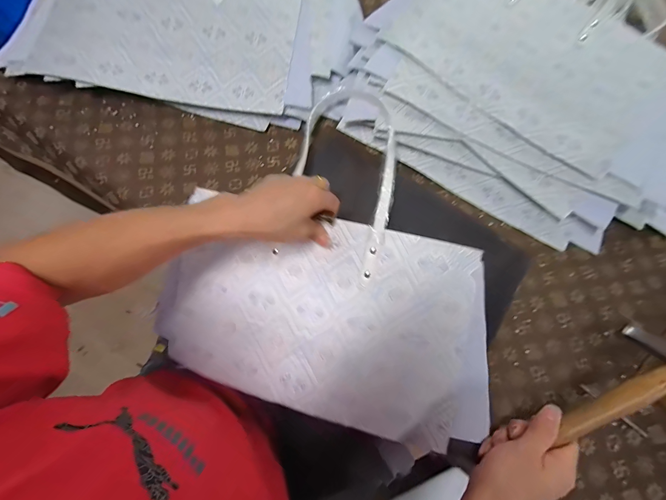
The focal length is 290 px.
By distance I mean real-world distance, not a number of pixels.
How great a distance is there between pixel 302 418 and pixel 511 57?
28.43 inches

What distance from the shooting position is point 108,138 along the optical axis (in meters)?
0.488

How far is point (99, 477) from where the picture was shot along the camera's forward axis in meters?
0.188

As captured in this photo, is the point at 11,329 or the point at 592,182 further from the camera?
the point at 592,182

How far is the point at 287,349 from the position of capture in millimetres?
412

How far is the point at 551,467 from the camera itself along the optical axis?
30.9cm

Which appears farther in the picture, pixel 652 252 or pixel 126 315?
pixel 126 315

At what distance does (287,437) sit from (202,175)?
483 mm

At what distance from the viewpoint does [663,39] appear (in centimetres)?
75.9

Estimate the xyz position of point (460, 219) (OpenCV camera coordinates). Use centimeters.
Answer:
(20.9, -5.0, 48.0)

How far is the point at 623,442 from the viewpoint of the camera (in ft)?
1.286

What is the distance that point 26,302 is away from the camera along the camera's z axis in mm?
237

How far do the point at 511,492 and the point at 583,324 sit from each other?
0.877 ft

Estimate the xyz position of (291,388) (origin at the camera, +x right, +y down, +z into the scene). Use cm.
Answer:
(-5.7, 19.1, 40.5)

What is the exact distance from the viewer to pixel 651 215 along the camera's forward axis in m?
0.469

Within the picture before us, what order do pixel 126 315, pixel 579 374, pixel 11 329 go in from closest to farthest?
pixel 11 329, pixel 579 374, pixel 126 315

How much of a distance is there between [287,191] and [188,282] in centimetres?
22.4

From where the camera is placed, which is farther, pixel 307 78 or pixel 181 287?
pixel 307 78

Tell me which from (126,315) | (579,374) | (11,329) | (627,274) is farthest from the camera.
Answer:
(126,315)

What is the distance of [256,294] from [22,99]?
0.521 meters

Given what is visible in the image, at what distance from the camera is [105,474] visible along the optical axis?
19.2cm

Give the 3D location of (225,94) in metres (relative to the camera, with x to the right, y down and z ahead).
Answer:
(-0.182, -0.264, 0.496)

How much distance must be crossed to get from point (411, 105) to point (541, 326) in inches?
15.49
